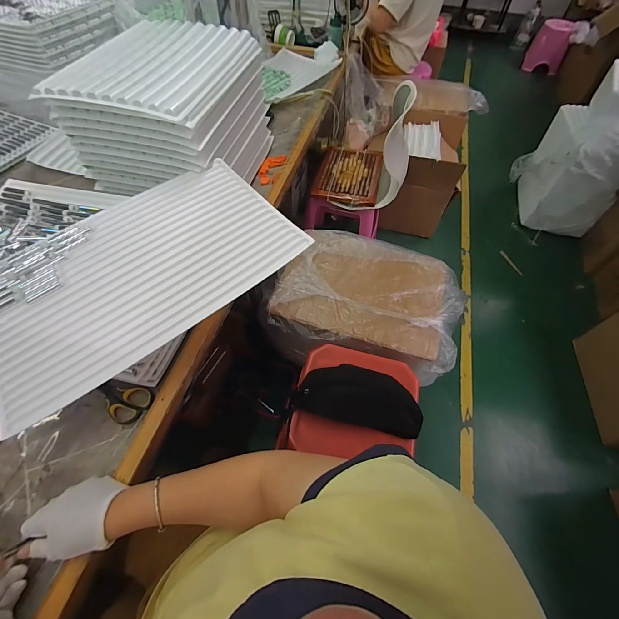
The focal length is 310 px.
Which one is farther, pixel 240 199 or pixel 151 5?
pixel 151 5

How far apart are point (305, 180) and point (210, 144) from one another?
1.298 metres

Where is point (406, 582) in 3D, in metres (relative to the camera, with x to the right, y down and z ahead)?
(0.055, 0.153, 0.174)

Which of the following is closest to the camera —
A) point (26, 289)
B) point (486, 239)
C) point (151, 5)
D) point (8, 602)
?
point (8, 602)

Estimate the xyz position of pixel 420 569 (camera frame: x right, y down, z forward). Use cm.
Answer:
(6.3, 14.7, 17.6)

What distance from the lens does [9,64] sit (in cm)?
98.1

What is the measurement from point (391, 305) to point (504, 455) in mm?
757

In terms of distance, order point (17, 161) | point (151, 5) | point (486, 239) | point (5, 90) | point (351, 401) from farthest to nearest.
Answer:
point (486, 239), point (151, 5), point (5, 90), point (17, 161), point (351, 401)

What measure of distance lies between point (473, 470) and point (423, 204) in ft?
4.077

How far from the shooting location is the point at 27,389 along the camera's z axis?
428mm

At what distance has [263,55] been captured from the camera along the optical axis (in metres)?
1.366

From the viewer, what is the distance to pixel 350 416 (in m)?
0.719

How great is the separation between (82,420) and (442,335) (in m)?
0.851

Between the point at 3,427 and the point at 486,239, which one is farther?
the point at 486,239

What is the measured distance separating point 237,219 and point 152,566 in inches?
22.80

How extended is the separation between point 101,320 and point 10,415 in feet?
0.523

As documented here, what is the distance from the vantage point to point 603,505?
108.2 cm

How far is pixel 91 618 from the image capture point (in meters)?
0.449

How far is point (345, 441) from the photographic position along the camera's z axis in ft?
2.322

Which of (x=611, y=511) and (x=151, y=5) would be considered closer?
(x=611, y=511)

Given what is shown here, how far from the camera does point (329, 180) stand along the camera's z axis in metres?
1.244

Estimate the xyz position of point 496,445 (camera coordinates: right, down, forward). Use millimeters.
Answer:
(698, 507, 1162)

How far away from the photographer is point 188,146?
23.63 inches
